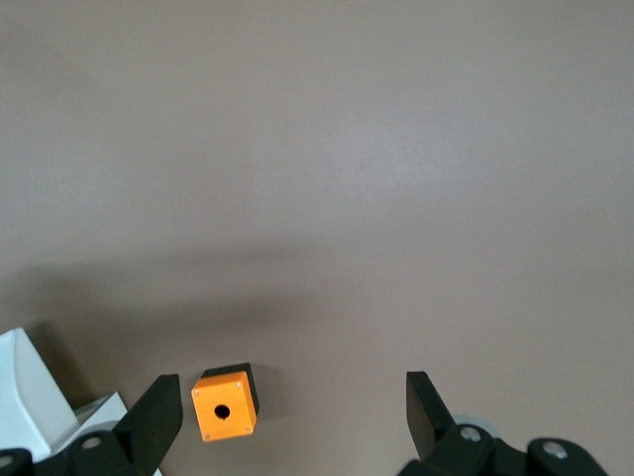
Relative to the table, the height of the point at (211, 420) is six centimetres.
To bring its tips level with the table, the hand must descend forty centimetres.
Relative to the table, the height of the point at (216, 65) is zero centimetres.
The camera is fifty-five centimetres above the table.
